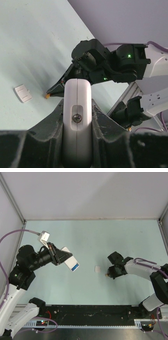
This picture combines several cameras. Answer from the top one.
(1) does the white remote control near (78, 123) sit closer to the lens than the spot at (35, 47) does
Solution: Yes.
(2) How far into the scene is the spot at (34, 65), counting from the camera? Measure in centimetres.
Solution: 53.6 cm.
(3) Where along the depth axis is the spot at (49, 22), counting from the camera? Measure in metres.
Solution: 0.672 m.
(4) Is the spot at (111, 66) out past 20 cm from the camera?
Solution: Yes.
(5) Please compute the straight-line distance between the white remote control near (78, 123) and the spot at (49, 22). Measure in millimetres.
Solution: 660 mm.
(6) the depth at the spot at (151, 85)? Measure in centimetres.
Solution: 86.1 cm.
